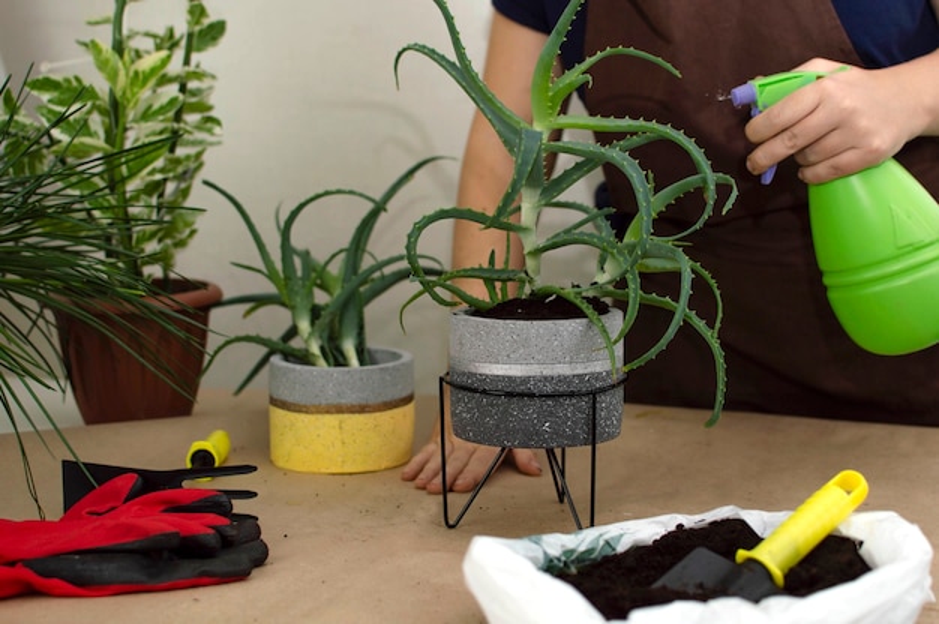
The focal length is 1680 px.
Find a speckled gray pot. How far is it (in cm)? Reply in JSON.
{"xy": [531, 377], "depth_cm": 131.9}
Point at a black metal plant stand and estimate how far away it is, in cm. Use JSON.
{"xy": [551, 452], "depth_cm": 138.6}
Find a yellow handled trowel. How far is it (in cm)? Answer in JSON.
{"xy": [773, 549], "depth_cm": 113.8}
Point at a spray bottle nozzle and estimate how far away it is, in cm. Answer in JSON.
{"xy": [770, 96], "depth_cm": 143.5}
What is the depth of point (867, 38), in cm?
159.0
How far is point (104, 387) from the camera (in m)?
1.764
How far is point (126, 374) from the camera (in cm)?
176.4
